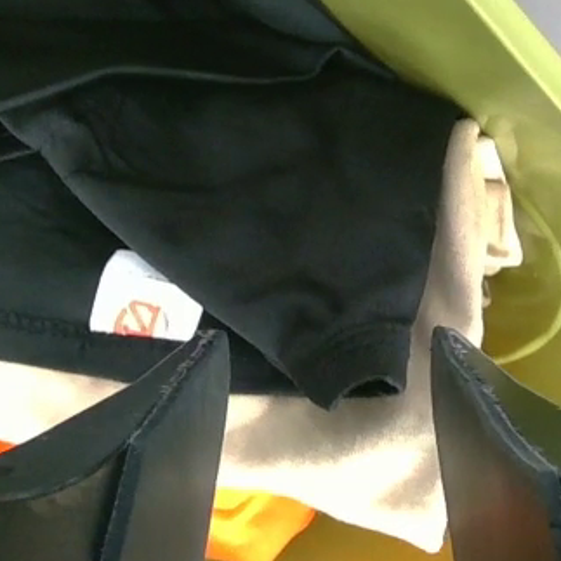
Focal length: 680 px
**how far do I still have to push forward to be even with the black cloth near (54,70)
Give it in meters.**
0.097 m

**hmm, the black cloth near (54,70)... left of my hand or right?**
left

